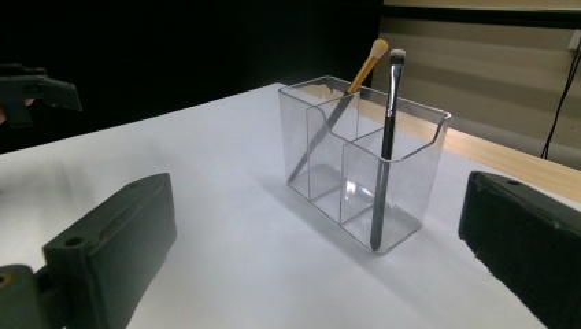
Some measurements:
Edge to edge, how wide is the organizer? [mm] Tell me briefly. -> About 129 mm, judging by the image.
